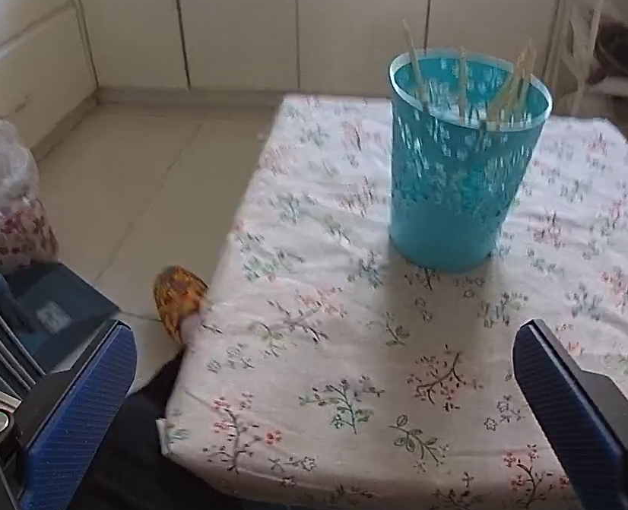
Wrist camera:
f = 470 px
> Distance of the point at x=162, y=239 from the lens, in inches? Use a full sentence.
From where the picture was taken, the point at x=162, y=239 is about 41.9 in away.
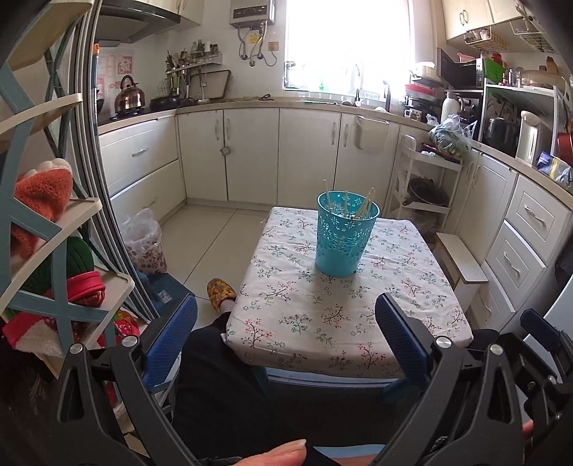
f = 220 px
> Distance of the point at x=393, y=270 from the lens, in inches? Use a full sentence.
From where the picture was taken, the point at x=393, y=270 is about 19.6 in away.
